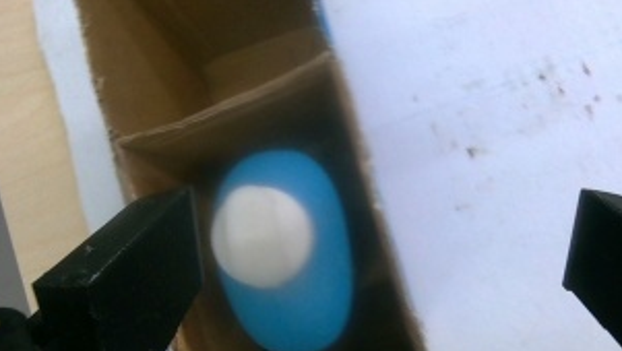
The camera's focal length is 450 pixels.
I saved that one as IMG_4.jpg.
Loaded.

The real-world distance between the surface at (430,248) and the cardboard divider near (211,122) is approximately 7.7 inches.
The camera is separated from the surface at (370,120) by 13.4 inches.
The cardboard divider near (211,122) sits 7.7 inches from the camera.
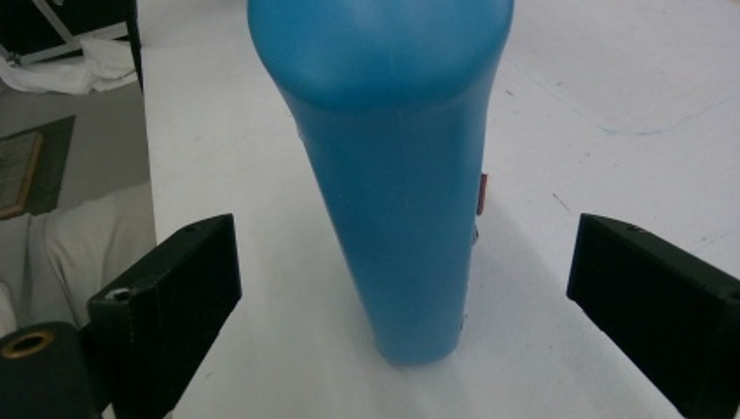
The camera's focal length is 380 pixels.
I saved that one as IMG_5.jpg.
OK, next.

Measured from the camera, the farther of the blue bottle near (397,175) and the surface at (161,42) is the surface at (161,42).
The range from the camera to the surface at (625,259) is 3.2 inches.
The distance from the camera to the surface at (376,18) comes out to 2.3 inches.
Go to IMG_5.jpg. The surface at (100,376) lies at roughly 2.4 inches from the camera.
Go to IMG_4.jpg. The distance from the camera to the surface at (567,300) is 11.9 inches.
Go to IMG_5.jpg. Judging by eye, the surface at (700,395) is 2.6 inches from the camera.
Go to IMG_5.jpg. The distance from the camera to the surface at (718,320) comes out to 2.5 inches.
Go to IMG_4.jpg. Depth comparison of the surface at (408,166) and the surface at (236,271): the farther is the surface at (408,166).
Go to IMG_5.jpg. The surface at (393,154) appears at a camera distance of 2.8 inches.
